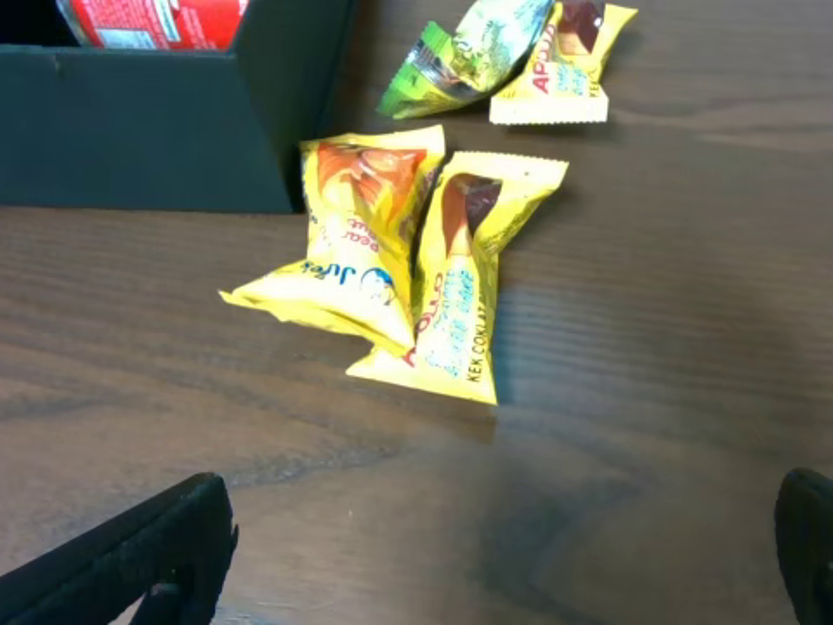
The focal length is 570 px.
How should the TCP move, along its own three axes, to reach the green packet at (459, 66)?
left 18 millimeters / up 66 millimeters / forward 209 millimeters
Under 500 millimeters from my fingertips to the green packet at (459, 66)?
yes
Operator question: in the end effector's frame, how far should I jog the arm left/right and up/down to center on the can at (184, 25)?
left 119 millimeters / up 82 millimeters
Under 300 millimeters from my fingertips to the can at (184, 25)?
yes
